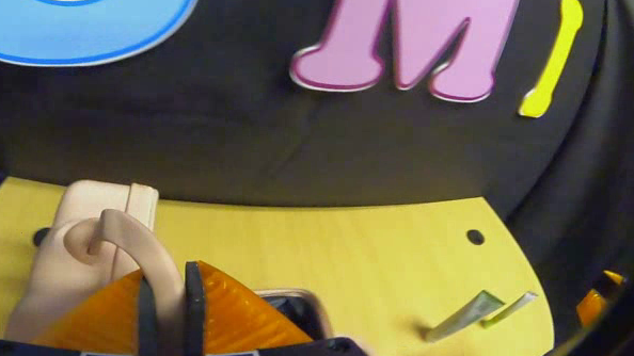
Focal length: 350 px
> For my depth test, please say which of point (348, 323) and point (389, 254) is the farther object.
I'd go with point (389, 254).
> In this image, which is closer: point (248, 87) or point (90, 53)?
Point (90, 53), by the look of it.
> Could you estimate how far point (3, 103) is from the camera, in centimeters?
Point (3, 103) sits about 26.5 cm away.
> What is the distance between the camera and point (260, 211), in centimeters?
The camera is 63.3 cm from point (260, 211).
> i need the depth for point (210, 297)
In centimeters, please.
Close to 11.2 cm.
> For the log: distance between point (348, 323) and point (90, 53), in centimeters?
~54.6 cm
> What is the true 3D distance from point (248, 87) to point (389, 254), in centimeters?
roughly 46.5 cm
